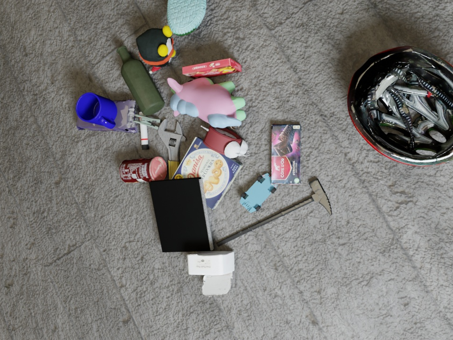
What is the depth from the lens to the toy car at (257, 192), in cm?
112.6
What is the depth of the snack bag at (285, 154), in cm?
109.4
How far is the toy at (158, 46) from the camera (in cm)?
118.2
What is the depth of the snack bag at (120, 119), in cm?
127.8
